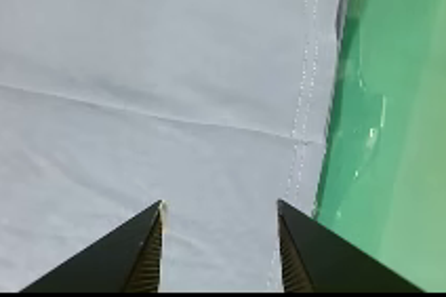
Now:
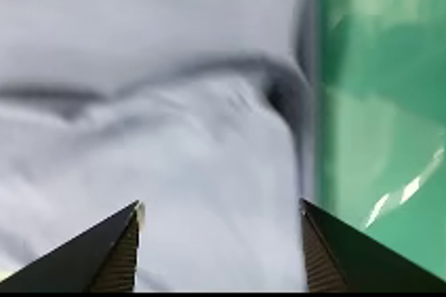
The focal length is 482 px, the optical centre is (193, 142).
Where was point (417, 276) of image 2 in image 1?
on the gripper
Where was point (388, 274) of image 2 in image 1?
on the gripper
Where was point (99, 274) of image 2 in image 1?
on the gripper
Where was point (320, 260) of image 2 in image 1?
on the gripper
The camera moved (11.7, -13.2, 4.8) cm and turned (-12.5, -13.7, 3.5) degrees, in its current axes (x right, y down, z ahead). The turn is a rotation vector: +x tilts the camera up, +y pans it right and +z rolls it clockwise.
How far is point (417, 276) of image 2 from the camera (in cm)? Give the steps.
In image 1: it moves with the camera, so can't triangulate
Depth ≈ 10.7 cm
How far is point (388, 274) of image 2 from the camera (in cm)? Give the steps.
In image 1: it moves with the camera, so can't triangulate
Depth ≈ 10.9 cm
